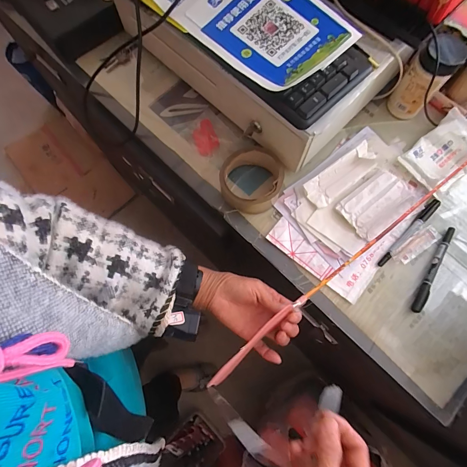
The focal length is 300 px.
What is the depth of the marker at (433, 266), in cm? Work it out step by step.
Edge pixels: (449, 227), (415, 313)
Physical span across the view: about 13.0 cm
Span in pixels = sqrt((449 - 415)^2 + (313 - 227)^2) = 92 px
Depth = focal length * physical span / span in pixels = 300 * 13.0 / 92 = 42.4 cm
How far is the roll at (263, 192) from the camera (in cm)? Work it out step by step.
Edge pixels: (252, 146), (252, 214)
Physical span across the view: about 9.9 cm
Span in pixels = 214 - 146 = 68 px
Depth = focal length * physical span / span in pixels = 300 * 9.9 / 68 = 43.7 cm
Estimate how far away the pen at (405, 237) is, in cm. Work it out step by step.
Edge pixels: (438, 199), (379, 266)
Physical span across the view: about 13.0 cm
Span in pixels = sqrt((438 - 379)^2 + (266 - 199)^2) = 89 px
Depth = focal length * physical span / span in pixels = 300 * 13.0 / 89 = 43.8 cm
